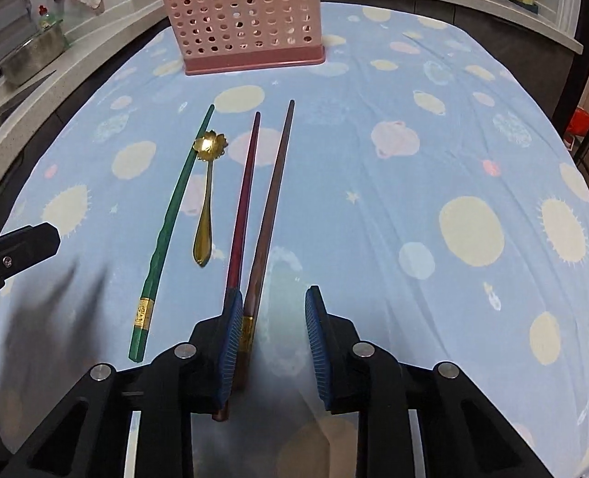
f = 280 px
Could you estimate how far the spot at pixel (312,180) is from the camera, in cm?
Maybe 19.4 centimetres.

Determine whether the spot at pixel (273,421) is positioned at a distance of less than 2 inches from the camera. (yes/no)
No.

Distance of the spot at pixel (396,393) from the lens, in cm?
The camera is 6.3 centimetres from the spot at pixel (396,393).

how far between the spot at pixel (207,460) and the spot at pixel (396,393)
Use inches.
I get 4.3 inches.

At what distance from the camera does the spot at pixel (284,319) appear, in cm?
It's 14.6 centimetres away.

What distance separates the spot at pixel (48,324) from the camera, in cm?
About 14.7 centimetres from the camera.

